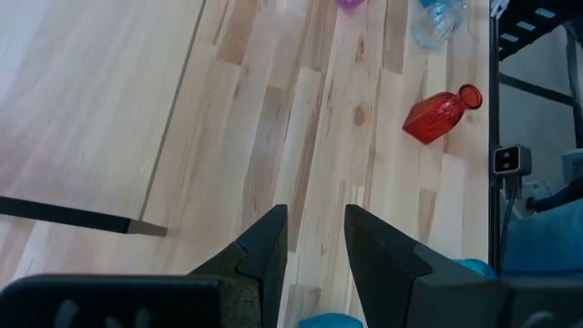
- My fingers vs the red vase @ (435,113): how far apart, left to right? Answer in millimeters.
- 199 millimeters to the right
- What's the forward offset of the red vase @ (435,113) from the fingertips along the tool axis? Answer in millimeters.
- 341 millimeters
